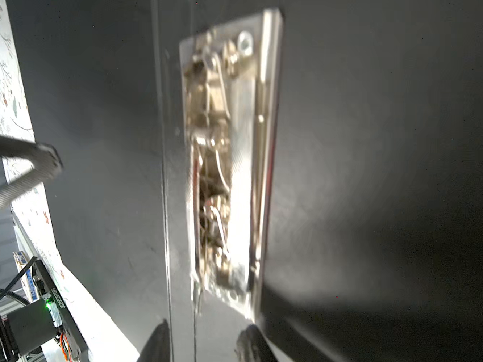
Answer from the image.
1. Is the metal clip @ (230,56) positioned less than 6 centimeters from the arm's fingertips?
No.
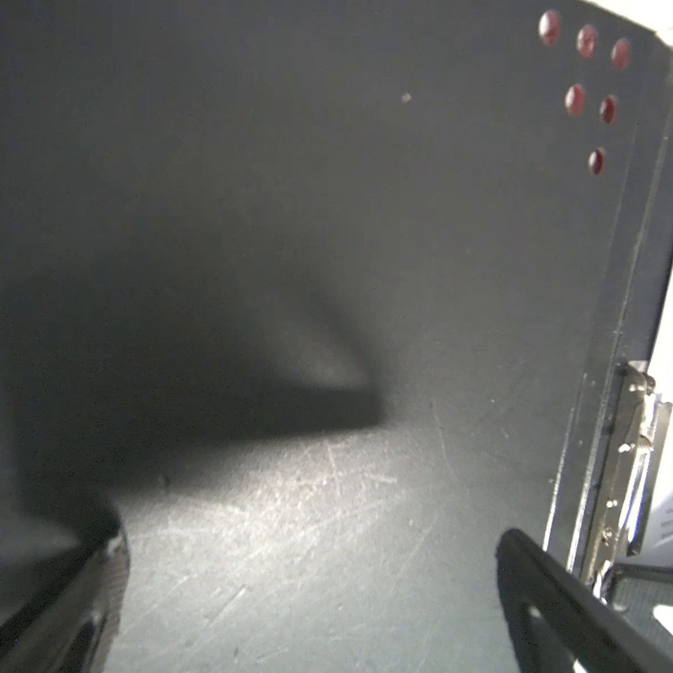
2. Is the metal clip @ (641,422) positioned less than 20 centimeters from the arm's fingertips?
Yes.
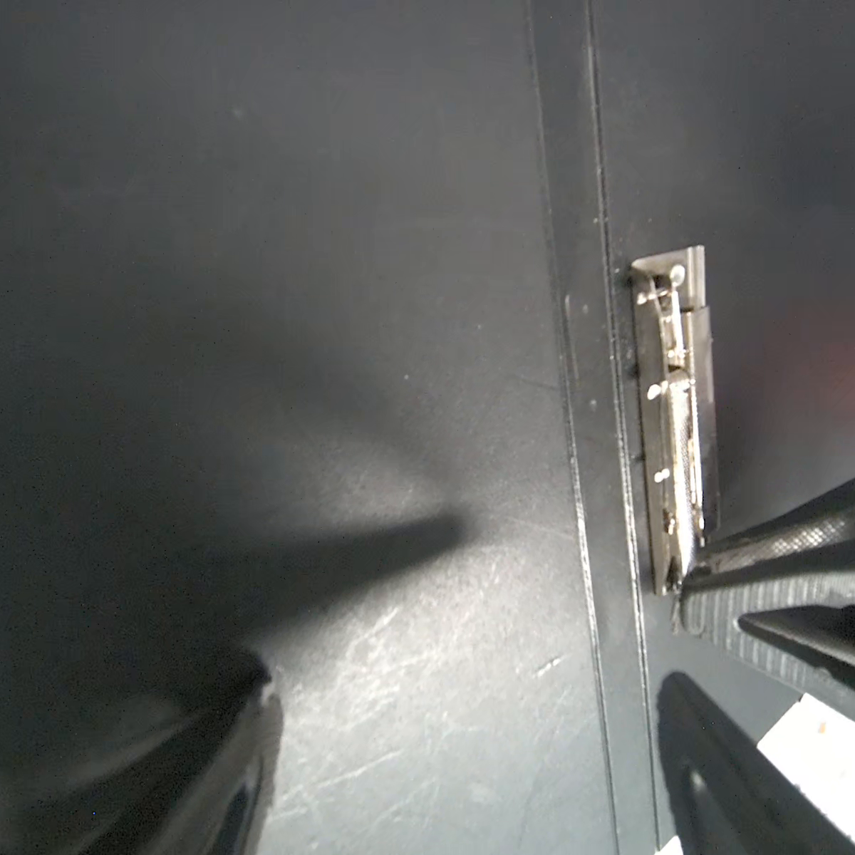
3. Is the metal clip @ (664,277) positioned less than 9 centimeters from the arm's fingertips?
No.
